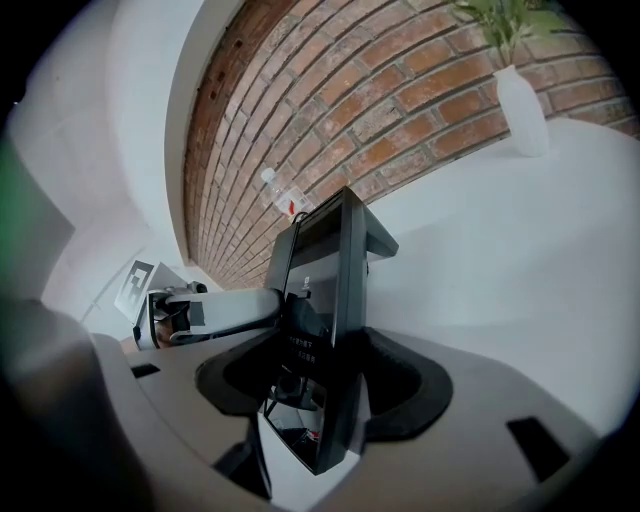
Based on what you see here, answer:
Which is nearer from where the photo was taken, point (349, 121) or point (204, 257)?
point (349, 121)

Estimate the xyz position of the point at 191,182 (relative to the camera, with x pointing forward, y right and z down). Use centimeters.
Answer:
(65.6, -74.4, -41.5)

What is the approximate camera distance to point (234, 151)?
436 millimetres

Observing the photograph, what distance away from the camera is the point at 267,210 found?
1.875ft

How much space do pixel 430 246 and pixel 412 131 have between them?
0.250 m

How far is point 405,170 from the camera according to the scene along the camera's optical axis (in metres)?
0.299

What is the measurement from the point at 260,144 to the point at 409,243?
49.4 cm

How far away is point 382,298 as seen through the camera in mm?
231

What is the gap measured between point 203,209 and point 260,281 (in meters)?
0.653

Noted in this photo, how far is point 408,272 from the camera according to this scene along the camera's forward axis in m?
0.220

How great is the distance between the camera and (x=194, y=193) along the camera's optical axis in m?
0.715

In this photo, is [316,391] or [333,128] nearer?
[316,391]

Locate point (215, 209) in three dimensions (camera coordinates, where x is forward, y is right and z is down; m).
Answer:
(0.728, -0.596, -0.255)

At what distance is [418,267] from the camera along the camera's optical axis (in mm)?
210

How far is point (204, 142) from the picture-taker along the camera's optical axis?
1.463 ft

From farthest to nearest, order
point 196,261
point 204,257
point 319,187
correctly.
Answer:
point 196,261, point 204,257, point 319,187

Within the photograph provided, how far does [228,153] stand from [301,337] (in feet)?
2.152

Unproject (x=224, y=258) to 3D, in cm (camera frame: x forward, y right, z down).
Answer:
(115.2, -82.3, 3.0)

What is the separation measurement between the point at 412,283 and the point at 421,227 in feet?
0.344

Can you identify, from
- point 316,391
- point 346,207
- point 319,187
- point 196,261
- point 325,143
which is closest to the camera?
point 316,391

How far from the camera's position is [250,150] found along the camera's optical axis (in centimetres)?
41.5

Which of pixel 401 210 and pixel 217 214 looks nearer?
pixel 401 210

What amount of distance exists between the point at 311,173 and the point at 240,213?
44.2 centimetres
